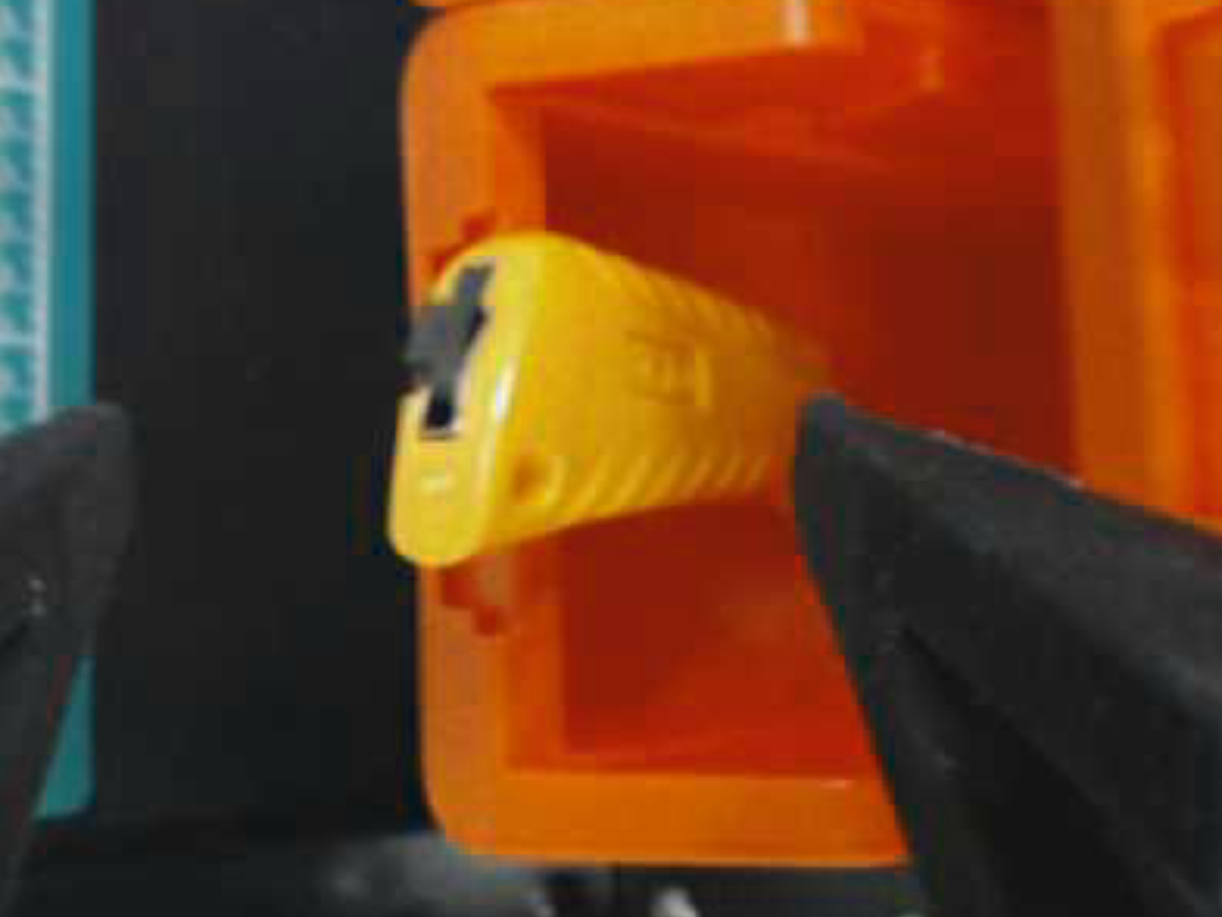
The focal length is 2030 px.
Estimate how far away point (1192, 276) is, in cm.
18.5
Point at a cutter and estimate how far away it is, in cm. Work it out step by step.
Pixel: (603, 425)
Endpoints: (551, 231), (621, 516)
Apparent size = √((621 − 551)² + (516 − 231)²) = 293 px
Real size ≈ 3.7 cm
Distance from the camera = focal length × real size / apparent size = 2030 × 3.7 / 293 = 25.6 cm
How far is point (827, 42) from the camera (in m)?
0.241
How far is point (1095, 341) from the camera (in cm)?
20.2
